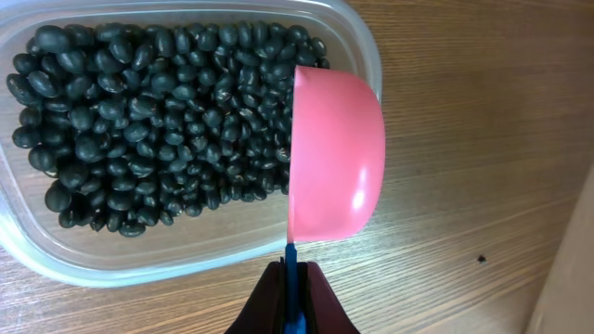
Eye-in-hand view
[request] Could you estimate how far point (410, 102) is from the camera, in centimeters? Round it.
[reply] 25cm
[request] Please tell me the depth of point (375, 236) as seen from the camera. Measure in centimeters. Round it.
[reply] 29cm
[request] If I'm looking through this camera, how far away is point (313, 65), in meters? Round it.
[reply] 0.15m
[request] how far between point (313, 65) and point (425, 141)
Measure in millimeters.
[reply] 159mm
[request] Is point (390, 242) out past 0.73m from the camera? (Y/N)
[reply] N
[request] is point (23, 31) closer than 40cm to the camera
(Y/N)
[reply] Y
